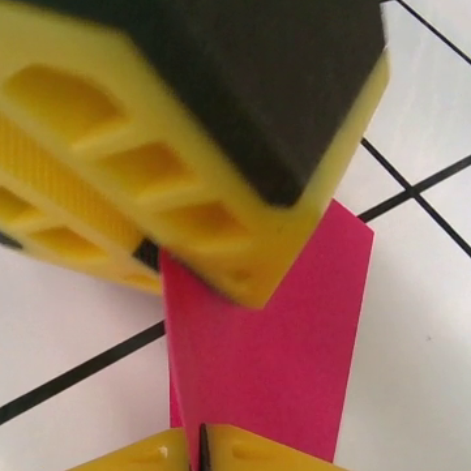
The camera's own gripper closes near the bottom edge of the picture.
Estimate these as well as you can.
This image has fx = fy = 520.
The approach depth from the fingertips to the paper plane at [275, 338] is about 0.045 meters.
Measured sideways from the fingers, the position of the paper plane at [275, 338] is 0.020 meters right.
